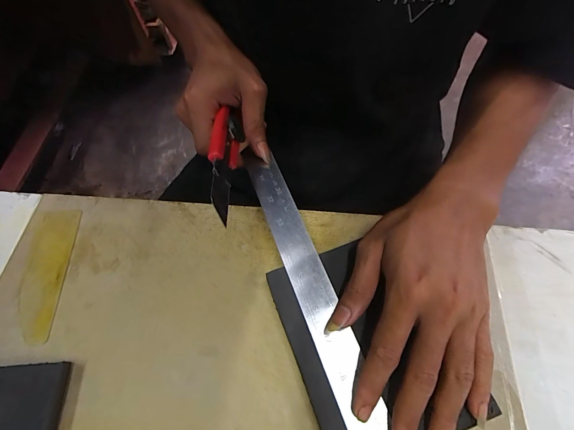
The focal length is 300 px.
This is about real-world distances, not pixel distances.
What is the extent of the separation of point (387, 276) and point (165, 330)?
7.18 inches

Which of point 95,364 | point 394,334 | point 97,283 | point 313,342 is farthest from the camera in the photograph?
point 97,283

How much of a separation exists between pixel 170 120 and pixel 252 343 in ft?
4.165

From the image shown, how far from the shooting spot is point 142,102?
1.365 metres

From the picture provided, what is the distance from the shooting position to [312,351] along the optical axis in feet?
0.710

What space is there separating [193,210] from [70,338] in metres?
0.147

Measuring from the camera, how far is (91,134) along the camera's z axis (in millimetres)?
1313

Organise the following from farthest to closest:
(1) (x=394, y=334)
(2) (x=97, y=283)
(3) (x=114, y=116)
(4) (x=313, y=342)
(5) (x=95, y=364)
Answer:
(3) (x=114, y=116) > (2) (x=97, y=283) > (5) (x=95, y=364) > (4) (x=313, y=342) > (1) (x=394, y=334)

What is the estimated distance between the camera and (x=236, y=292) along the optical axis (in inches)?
10.21

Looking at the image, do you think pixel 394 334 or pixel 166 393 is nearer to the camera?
pixel 394 334

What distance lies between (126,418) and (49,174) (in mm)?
1380

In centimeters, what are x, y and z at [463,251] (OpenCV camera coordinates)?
(12.1, 2.5, 20.6)

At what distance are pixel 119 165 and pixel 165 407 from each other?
122.1 centimetres

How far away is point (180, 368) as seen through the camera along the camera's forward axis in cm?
23.4

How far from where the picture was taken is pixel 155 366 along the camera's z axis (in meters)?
0.237

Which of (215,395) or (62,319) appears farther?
(62,319)

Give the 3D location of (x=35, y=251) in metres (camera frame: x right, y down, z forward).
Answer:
(-0.242, 0.035, 0.288)

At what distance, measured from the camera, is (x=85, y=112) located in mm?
1305

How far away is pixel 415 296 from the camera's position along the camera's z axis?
0.626 ft

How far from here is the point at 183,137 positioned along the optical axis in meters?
1.251

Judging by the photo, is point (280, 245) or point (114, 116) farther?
point (114, 116)

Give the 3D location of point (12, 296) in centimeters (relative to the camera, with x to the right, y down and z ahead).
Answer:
(-24.6, 7.3, 26.8)
